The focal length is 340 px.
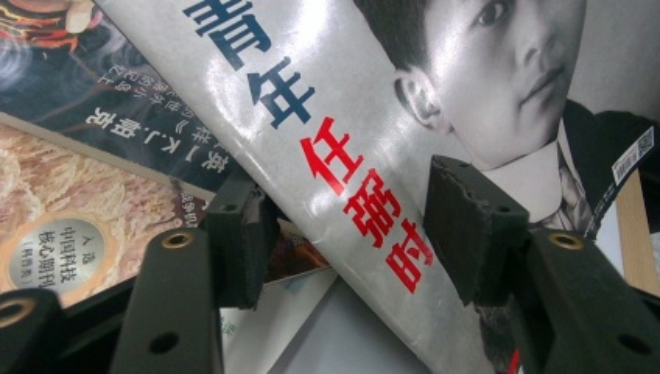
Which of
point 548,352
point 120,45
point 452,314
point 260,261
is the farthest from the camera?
point 120,45

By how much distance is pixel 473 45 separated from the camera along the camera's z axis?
0.359 ft

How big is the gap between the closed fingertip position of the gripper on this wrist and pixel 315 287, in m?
0.033

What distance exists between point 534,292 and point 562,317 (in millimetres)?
12

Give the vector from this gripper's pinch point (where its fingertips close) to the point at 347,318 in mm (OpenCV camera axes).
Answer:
(-2, 45, 21)

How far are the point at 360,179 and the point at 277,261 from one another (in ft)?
0.151

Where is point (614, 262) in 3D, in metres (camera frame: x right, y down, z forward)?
(0.155, 0.041, 0.182)

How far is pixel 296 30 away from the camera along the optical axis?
0.283 feet

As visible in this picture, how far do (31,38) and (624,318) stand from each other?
190 mm

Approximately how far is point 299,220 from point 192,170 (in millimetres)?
55

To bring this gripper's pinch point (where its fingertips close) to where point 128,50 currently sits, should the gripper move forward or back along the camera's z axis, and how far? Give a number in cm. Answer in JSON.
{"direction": "forward", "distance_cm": 2.2}

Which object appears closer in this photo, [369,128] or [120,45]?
[369,128]

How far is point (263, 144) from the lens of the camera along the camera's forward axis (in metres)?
0.078

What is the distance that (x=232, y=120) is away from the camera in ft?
0.247

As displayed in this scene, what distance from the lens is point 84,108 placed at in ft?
0.387

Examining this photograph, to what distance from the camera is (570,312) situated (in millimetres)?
52

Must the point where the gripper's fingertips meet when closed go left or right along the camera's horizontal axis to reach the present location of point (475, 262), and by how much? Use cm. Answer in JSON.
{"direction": "right", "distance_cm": 2.3}

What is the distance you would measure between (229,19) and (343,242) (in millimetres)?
59

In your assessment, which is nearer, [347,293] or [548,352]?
[548,352]

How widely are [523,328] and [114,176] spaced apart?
0.128 metres

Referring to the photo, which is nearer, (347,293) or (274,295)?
(274,295)

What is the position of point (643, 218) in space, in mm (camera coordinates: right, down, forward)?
(190, 20, 202)

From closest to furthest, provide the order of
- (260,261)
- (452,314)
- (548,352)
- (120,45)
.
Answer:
1. (548,352)
2. (260,261)
3. (452,314)
4. (120,45)

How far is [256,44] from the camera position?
0.080 m

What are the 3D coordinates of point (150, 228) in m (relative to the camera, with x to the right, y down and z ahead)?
(-0.059, 0.014, 0.111)

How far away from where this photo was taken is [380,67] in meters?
0.099

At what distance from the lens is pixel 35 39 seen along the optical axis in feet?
0.416
